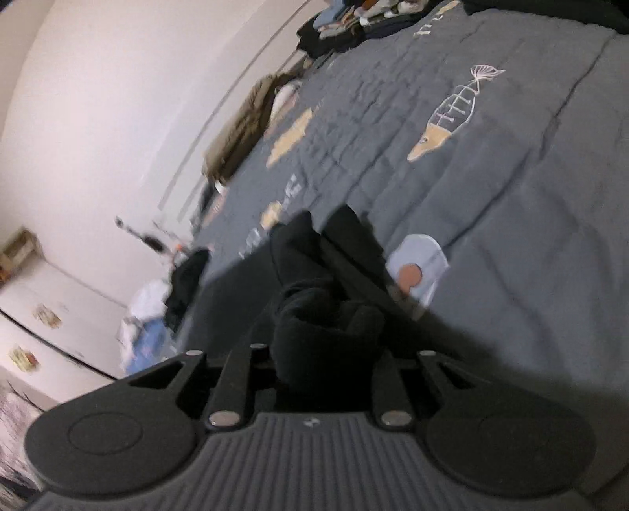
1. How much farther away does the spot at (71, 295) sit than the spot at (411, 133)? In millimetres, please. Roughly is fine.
~1605 millimeters
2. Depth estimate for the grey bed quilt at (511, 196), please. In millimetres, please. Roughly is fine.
~139 millimeters
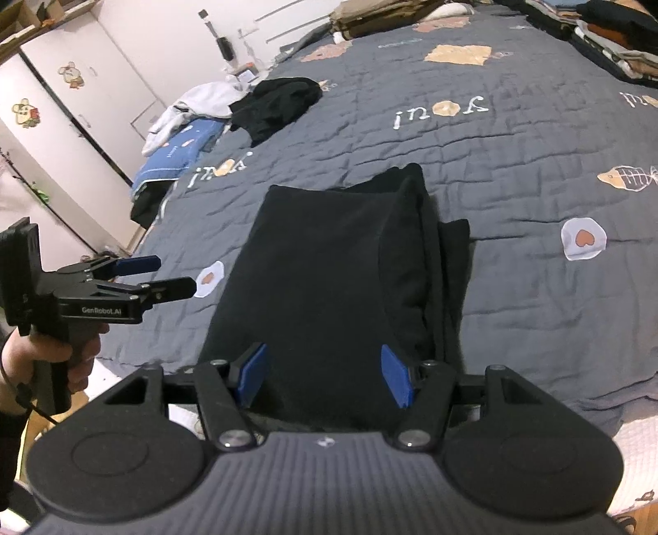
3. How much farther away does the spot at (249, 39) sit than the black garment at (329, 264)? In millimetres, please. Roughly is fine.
~1158 millimeters
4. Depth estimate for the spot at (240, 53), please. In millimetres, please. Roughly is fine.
~1598 millimeters
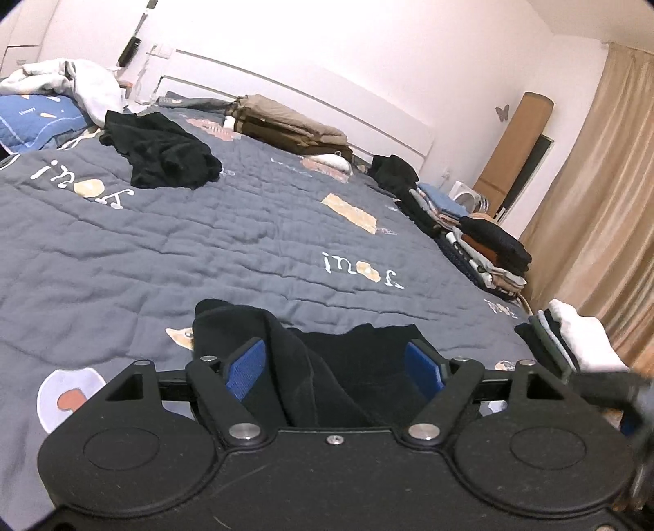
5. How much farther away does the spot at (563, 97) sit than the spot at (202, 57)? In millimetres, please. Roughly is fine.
~240 millimeters
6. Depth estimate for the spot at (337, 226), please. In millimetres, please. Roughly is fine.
~776 millimeters
